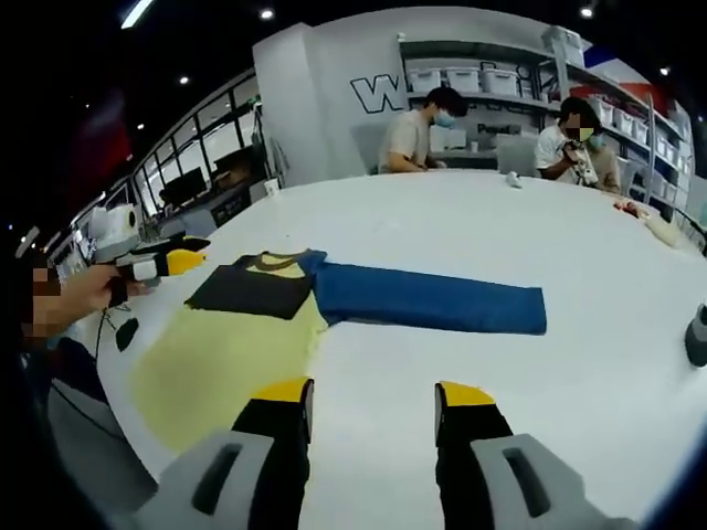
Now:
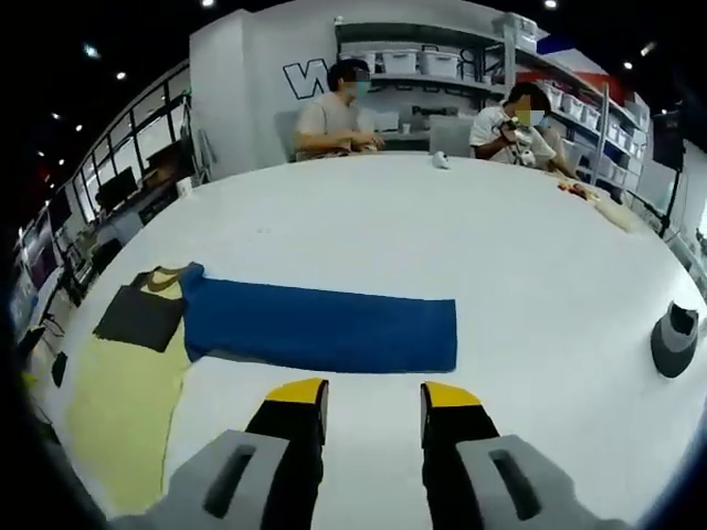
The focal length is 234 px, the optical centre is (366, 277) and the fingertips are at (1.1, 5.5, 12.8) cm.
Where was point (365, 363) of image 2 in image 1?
[481, 330]
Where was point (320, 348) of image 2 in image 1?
[443, 319]
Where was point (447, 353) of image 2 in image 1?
[539, 327]
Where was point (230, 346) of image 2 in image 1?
[372, 312]
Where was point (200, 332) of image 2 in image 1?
[334, 304]
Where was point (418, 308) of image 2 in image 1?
[514, 293]
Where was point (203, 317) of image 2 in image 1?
[335, 292]
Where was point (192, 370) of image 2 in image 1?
[329, 333]
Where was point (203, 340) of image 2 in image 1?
[340, 310]
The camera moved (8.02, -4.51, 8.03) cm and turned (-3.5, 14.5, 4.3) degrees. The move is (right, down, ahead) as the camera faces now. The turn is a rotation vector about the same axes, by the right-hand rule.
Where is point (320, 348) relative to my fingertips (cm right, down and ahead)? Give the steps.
Match in image 1: (443, 319)
Lens distortion: too large to triangulate
Depth by eye: about 21.8 cm
Right of the camera: about -4.4 cm
Down from the camera: about 6.9 cm
From the fingertips = (right, down, depth) - fingertips = (-4.4, 6.9, 21.8) - (1.1, 5.5, 12.8) = (-5.5, 1.4, 9.0) cm
Between the fingers? no
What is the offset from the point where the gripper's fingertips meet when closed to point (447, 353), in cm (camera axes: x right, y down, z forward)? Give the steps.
Match in image 1: (539, 327)
Lens distortion: large, but it mostly cancels out here
Without the rotation = (539, 327) rotated by (3.5, -14.5, -4.3) degrees = (462, 297)
Shift in y = 297 - 353 = -56 px
Pixels from centre = 297 - 277 = 20 px
Depth = (focal length * move down - pixels from centre * move ahead) / shift = (234 * (-4.51) - 20 * 8.03) / (-56) = (-1055.34 - 160.6) / (-56) = -1215.94 / (-56) = 21.7 cm
Right of the camera: about 8.2 cm
Down from the camera: about 7.7 cm
From the fingertips = (right, down, depth) - fingertips = (8.2, 7.7, 21.7) - (1.1, 5.5, 12.8) = (7.1, 2.2, 8.9) cm
Between the fingers? no
